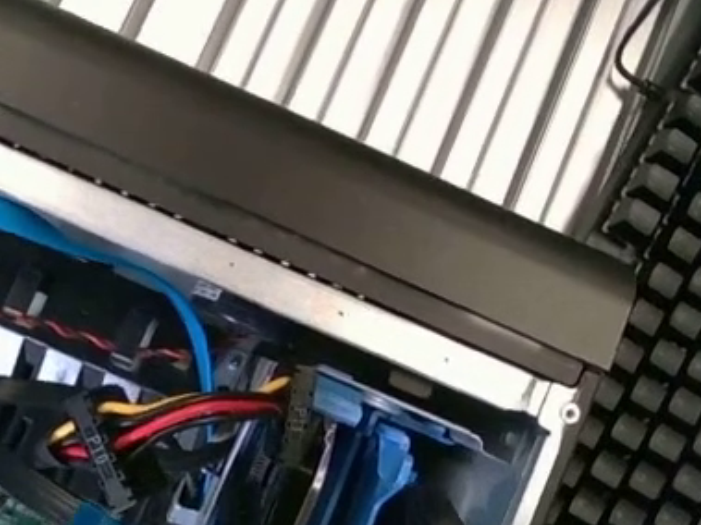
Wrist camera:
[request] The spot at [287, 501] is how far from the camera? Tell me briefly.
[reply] Estimated at 18.6 cm.
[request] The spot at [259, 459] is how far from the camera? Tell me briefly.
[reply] Estimated at 18.4 cm.
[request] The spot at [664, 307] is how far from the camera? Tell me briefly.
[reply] Estimated at 34.6 cm.
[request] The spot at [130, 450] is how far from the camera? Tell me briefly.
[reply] Estimated at 14.1 cm.
